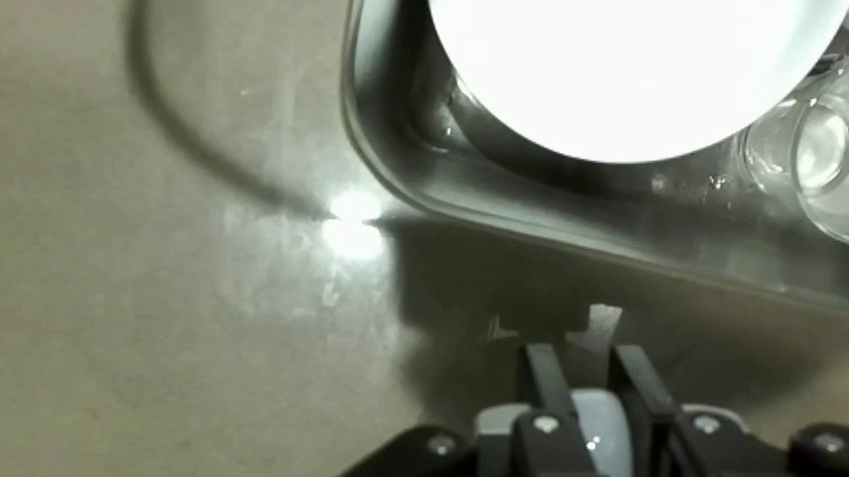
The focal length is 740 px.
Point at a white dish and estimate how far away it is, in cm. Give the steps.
Location: (627, 61)
Opposite edges: (452, 63), (814, 63)
Size in pixels = 814 - 452 = 362 px
Real size: about 13.6 cm
Distance from the camera = focal length * real size / size in pixels = 740 * 13.6 / 362 = 27.8 cm
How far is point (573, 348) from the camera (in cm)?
20.4
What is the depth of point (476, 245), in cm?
19.6
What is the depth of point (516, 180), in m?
0.330
